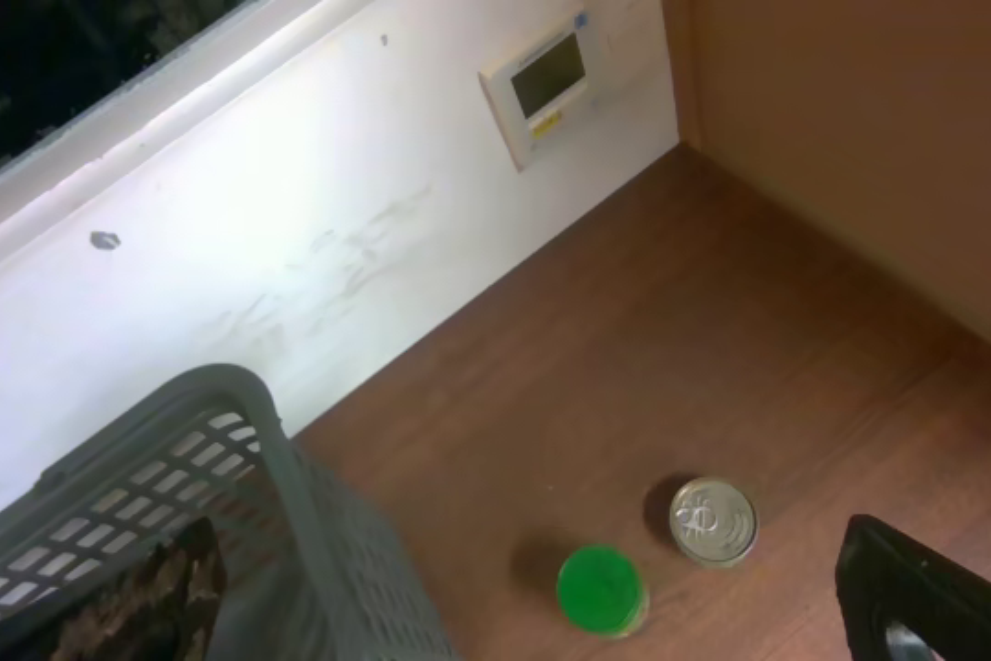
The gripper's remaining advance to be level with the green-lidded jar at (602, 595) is 26.9 centimeters.
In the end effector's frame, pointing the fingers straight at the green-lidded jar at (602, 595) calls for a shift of 5.3 centimeters right and 31.8 centimeters down.
